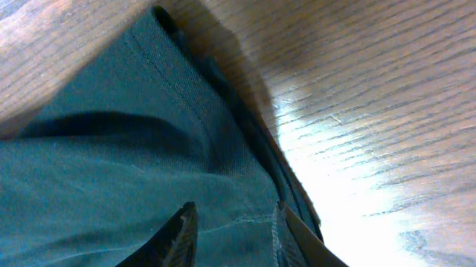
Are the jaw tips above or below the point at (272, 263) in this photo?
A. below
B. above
B.
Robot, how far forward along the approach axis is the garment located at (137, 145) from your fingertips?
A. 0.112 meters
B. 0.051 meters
B.
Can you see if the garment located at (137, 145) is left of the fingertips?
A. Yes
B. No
A.
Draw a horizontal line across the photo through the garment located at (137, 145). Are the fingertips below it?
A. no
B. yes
B.
